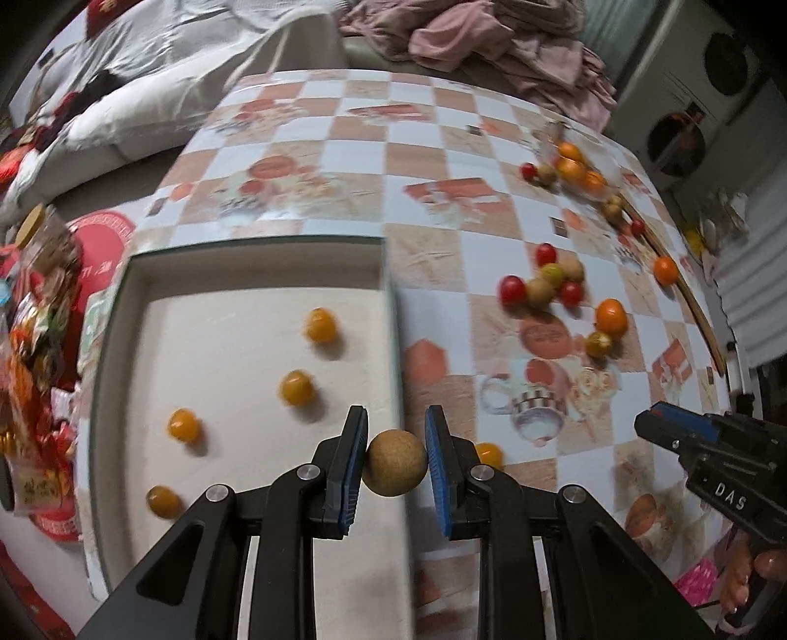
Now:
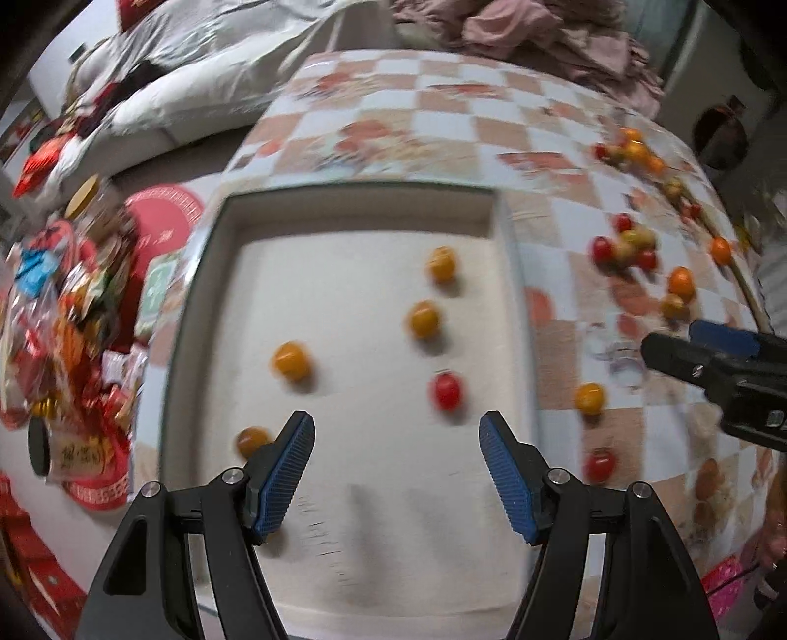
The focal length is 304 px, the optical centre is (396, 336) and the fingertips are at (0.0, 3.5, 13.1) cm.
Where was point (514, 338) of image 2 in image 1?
[392, 404]
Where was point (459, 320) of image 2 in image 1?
[338, 384]
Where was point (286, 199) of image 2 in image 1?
[180, 258]
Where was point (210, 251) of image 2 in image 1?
[118, 313]
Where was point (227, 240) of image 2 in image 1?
[134, 298]
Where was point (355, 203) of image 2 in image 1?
[244, 260]
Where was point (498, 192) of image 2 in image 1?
[385, 240]
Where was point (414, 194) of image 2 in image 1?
[299, 248]
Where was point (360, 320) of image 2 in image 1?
[243, 387]
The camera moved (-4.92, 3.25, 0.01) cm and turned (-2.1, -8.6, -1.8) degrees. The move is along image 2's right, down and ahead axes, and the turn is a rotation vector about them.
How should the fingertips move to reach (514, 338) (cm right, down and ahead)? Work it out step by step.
In image 1: (392, 404)
Lens distortion: too large to triangulate
Depth: about 17.2 cm
Right of the camera: about 7.0 cm
Down from the camera: about 0.2 cm
From the fingertips = (right, down, depth) - fingertips = (7.0, 0.2, 17.2) - (0.0, 3.5, 13.1) = (7.0, -3.3, 4.1) cm
Would closing now pinch that exact spot? no
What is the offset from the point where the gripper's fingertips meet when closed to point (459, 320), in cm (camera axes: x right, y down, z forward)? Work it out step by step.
In image 1: (338, 384)
Lens distortion: small
With the camera's turn undone = (338, 384) rotated by (2.1, 8.6, 1.8) degrees = (383, 371)
Disparity in x = 383 - 459 = -76 px
Pixels from centre = 383 - 396 = -13 px
Depth = (focal length * move right - pixels from centre * move ahead) / disparity = (304 * (-4.92) - (-13) * 0.01) / (-76) = (-1495.68 - (-0.13)) / (-76) = -1495.55 / (-76) = 19.7 cm
Right of the camera = (x - centre x) * depth / focal length = (459 - 396) * 19.7 / 304 = 4.1 cm
Down from the camera = (y - centre y) * depth / focal length = (320 - 336) * 19.7 / 304 = -1.0 cm
From the fingertips = (right, down, depth) - fingertips = (4.1, -1.0, 19.7) - (0.0, 3.5, 13.1) = (4.1, -4.5, 6.6) cm
Would closing now pinch that exact spot? no
